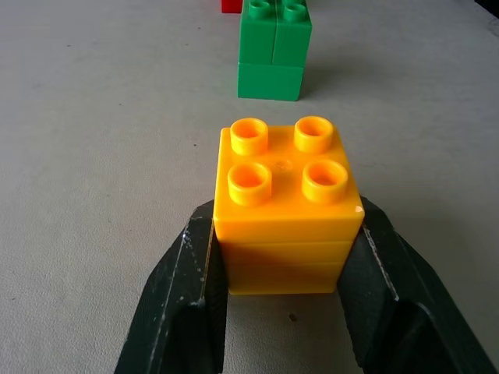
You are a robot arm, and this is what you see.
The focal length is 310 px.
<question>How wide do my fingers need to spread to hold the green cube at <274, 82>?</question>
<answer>1.7cm.</answer>
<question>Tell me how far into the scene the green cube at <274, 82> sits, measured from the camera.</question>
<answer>15.4cm.</answer>
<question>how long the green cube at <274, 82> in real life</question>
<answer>3.2cm.</answer>
